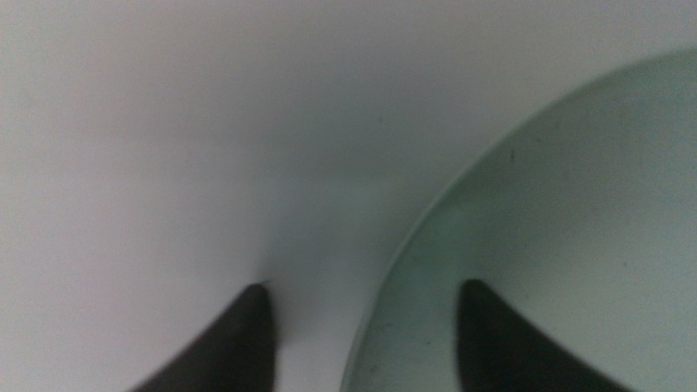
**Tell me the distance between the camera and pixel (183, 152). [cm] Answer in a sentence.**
The distance from the camera to pixel (183, 152) comes out to 12 centimetres.

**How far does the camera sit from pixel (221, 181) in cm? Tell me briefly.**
The z-distance from the camera to pixel (221, 181) is 12 centimetres.

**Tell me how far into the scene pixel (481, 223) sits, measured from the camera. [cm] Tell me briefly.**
Pixel (481, 223) lies at roughly 13 centimetres from the camera.

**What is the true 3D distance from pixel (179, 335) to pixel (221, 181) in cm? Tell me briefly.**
The distance separating pixel (179, 335) and pixel (221, 181) is roughly 4 centimetres.

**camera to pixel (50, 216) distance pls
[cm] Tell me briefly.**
The camera is separated from pixel (50, 216) by 11 centimetres.

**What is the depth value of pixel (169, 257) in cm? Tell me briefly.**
Pixel (169, 257) is at a depth of 12 centimetres.

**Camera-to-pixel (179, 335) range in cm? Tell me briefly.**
Pixel (179, 335) has a depth from the camera of 12 centimetres.

